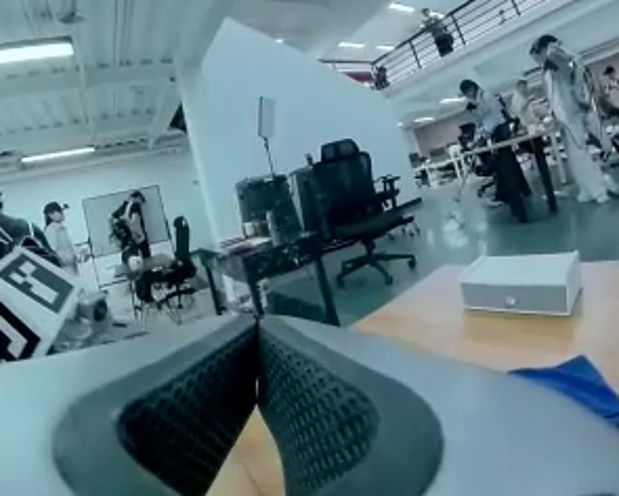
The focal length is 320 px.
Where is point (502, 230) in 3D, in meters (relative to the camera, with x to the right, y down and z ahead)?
(1.651, -0.091, 2.582)

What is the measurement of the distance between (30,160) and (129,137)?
4.862 ft

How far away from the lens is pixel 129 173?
4.040m

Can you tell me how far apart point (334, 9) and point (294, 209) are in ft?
9.848

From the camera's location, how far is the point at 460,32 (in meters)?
4.325

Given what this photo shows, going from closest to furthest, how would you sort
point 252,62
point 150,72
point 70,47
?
point 70,47 < point 150,72 < point 252,62

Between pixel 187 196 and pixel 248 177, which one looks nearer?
pixel 248 177

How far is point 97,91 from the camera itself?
291.9cm

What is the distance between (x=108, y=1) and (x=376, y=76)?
436.2 cm

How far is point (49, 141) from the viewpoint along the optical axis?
336.8 centimetres

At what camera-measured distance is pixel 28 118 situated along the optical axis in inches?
116.04

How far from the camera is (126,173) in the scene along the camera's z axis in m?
4.024

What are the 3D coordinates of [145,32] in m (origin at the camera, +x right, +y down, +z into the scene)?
(-1.495, -1.927, 2.220)

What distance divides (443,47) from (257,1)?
10.638 ft

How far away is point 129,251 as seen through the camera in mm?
3739

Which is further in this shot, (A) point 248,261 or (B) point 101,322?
(A) point 248,261

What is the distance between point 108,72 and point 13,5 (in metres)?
1.370

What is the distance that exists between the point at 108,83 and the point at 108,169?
1.609m

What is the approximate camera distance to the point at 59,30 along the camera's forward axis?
1711 mm

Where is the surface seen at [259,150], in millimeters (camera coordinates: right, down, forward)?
(-558, -1085, 3404)

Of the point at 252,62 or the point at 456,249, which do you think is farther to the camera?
the point at 252,62

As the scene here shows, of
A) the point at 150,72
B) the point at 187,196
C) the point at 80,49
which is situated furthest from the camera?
the point at 187,196

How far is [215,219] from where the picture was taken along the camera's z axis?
318.8 cm
